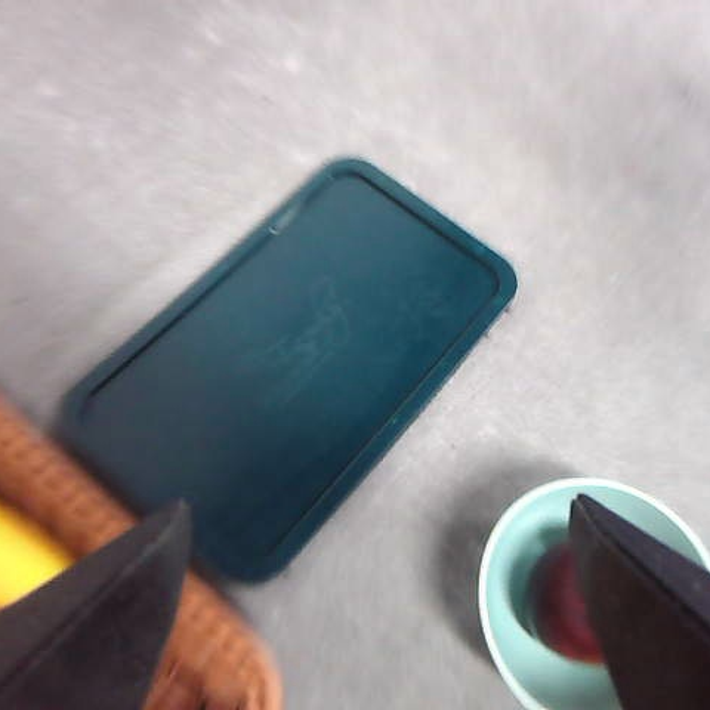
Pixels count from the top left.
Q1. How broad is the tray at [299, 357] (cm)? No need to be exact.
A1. 17 cm

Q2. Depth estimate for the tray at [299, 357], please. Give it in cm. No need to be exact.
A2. 42 cm

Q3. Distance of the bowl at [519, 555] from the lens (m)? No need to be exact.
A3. 0.38 m

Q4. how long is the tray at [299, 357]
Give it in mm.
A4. 267 mm

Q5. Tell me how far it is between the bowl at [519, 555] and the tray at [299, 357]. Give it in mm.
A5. 174 mm

